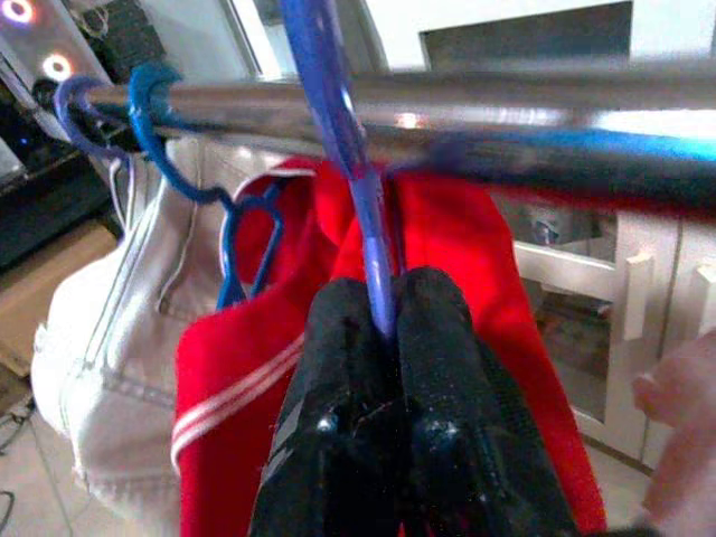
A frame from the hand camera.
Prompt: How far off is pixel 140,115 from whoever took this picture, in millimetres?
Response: approximately 181 millimetres

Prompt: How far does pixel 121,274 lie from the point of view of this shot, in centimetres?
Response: approximately 26.0 centimetres

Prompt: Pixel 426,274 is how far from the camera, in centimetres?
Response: approximately 8.7 centimetres

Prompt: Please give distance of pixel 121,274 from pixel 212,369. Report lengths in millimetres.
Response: approximately 157 millimetres

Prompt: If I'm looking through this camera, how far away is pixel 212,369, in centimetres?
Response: approximately 13.6 centimetres

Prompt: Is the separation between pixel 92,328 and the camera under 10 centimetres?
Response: no

